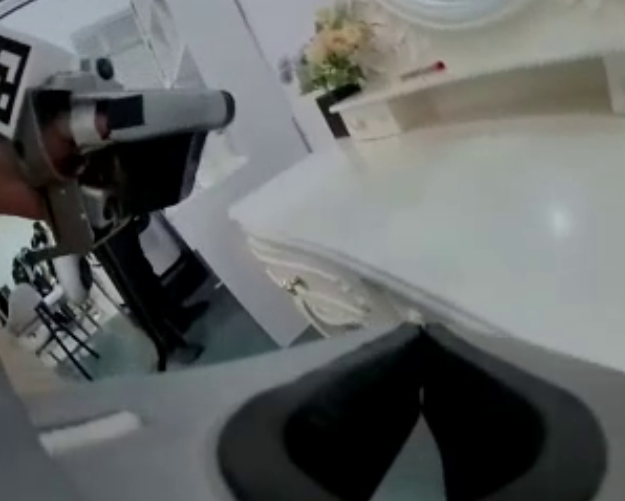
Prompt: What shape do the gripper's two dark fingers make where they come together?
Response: An upside-down V

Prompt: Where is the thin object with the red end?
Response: It is lying on the raised shelf at the back of the white table.

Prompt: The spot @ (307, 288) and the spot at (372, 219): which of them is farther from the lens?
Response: The spot @ (307, 288).

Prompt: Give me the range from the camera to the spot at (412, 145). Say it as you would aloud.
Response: Fifty-one centimetres.

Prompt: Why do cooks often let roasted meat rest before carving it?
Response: Resting helps the meat hold on to its juices when it is cut.

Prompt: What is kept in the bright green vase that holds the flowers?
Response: The vase is black, not green.

